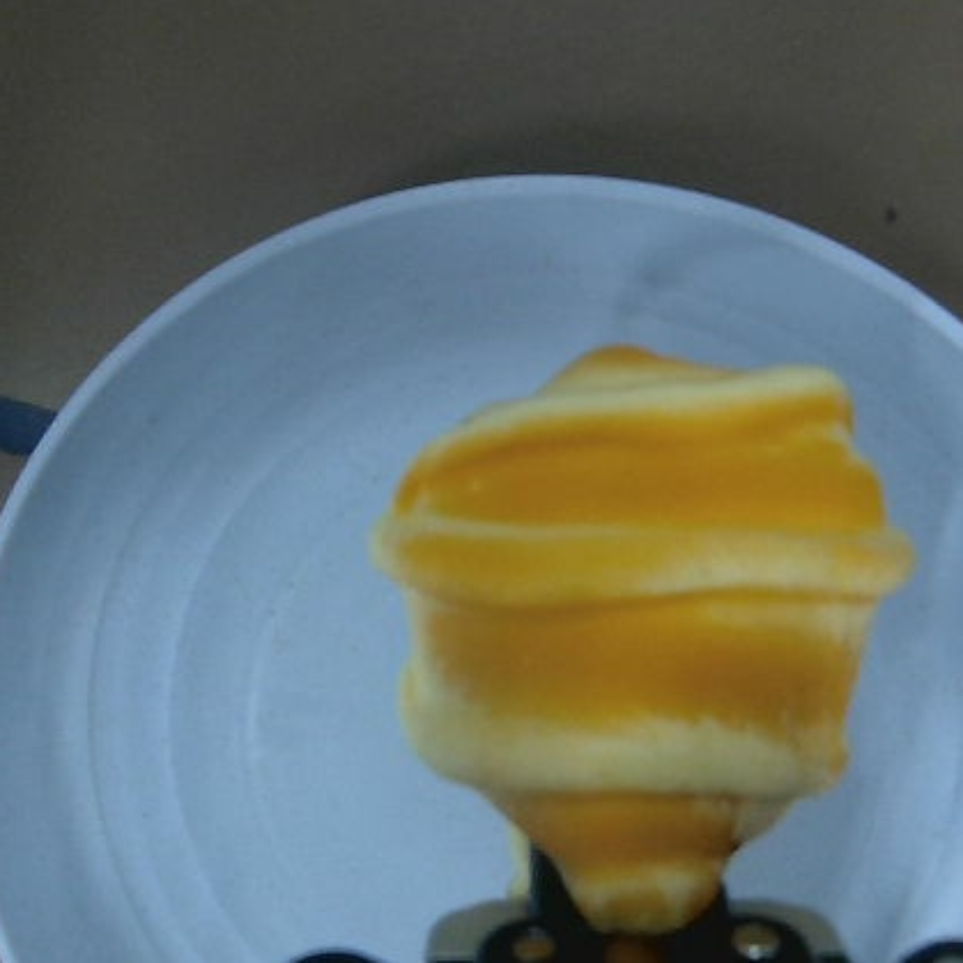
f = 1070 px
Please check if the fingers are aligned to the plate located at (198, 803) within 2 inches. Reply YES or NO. NO.
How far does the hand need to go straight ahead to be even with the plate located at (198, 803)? 1.6 inches.
